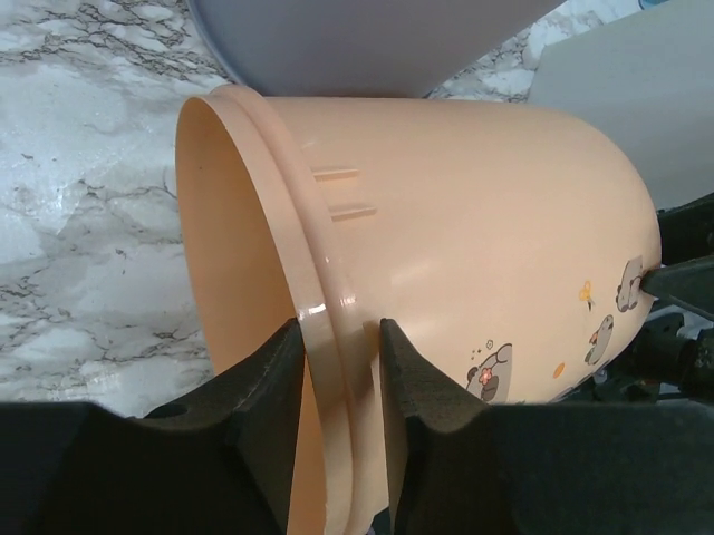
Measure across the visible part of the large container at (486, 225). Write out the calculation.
Physical span: about 27.9 cm
Edges: (197, 305), (635, 333)
Span in the image = sqrt((635 - 197)^2 + (333 - 305)^2) = 439 px
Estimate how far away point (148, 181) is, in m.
0.319
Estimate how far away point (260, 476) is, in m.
0.087
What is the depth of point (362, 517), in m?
0.172
